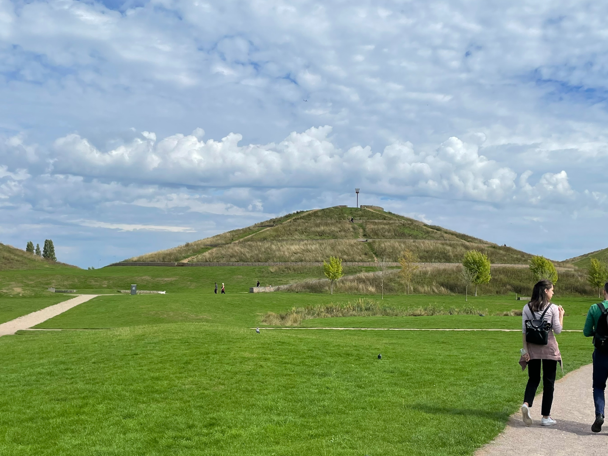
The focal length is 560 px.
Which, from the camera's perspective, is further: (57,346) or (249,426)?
(57,346)

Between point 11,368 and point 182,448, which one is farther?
point 11,368

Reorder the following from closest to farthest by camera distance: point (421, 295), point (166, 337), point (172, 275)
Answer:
point (166, 337) → point (421, 295) → point (172, 275)

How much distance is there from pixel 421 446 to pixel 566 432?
7.33 ft

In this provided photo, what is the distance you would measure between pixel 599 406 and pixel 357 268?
65.6 meters

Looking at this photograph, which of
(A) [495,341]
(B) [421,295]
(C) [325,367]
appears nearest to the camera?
(C) [325,367]

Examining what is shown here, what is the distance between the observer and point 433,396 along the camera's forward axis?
34.8 ft

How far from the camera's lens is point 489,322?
1159 inches

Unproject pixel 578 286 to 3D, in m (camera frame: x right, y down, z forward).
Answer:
(32.67, 7.00, 64.63)

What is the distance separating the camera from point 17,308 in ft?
122

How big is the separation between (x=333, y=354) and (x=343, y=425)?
6.09m

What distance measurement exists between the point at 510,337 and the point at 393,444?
16116mm

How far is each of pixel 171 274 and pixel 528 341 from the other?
206 feet

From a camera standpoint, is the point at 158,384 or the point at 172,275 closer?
the point at 158,384

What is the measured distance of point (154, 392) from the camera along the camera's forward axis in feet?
35.9

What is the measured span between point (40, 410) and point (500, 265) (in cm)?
7494

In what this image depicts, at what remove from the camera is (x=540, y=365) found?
8027 mm

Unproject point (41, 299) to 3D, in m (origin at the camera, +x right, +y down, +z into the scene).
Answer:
(-19.91, 5.46, 43.57)

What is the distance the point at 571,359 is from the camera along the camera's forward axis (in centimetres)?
1615

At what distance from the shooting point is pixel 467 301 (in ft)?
157

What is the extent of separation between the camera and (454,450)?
23.6ft

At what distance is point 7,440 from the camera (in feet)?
28.1

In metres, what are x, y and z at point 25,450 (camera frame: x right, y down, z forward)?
(-3.88, 3.12, 8.02)
